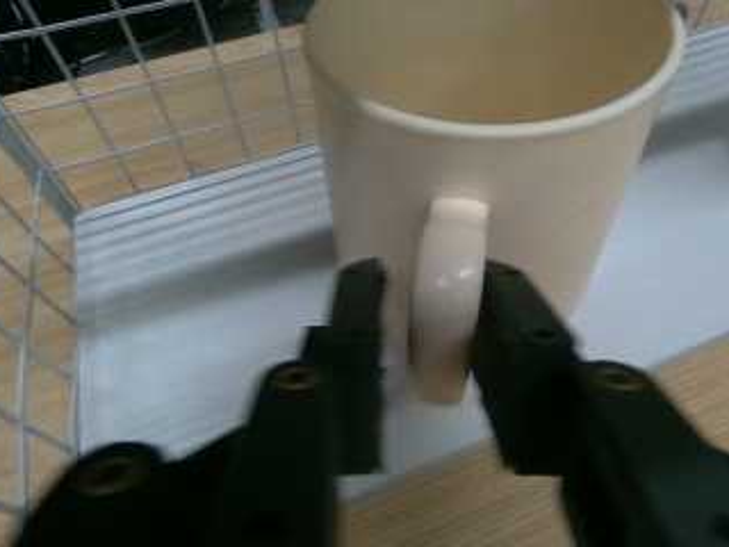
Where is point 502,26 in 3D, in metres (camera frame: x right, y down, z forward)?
(0.038, -0.068, 0.135)

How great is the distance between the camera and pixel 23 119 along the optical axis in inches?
11.26

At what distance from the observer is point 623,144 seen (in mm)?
80

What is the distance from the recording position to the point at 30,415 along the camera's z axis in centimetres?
17.6

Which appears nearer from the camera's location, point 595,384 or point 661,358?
point 595,384

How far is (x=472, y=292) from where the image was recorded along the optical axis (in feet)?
0.246

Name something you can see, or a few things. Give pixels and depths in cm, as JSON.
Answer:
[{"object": "cream mug", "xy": [488, 149], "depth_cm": 7.3}]

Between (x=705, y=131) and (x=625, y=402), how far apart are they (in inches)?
8.22

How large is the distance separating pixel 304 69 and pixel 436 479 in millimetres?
240

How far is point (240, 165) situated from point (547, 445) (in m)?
0.187

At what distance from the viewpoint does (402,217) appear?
9.1cm

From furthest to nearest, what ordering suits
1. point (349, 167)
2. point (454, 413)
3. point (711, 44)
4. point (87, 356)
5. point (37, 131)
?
point (37, 131) > point (711, 44) > point (87, 356) > point (454, 413) > point (349, 167)

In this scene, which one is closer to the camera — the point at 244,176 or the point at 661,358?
the point at 661,358

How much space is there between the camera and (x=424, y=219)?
88 millimetres

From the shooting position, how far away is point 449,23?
137mm

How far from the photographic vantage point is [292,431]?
6.0cm

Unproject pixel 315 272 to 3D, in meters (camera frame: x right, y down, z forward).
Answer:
(-0.018, 0.000, 0.185)

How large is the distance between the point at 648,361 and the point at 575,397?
0.106m
